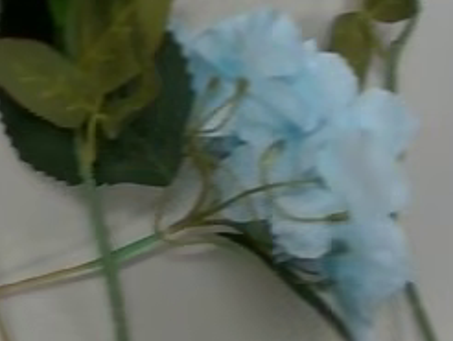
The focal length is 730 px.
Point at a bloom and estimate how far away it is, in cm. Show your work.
Position in the image: (282, 133)
Opposite edges: (240, 222), (358, 91)
Span in the image = sqrt((358 - 240)**2 + (222 - 91)**2) = 176 px
Physical span ~ 8.1 cm
Distance from the camera = focal length * physical span / span in the image = 730 * 8.1 / 176 = 33.6 cm
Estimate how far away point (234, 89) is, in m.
0.320
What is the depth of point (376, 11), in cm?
36.2
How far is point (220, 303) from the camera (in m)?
0.363
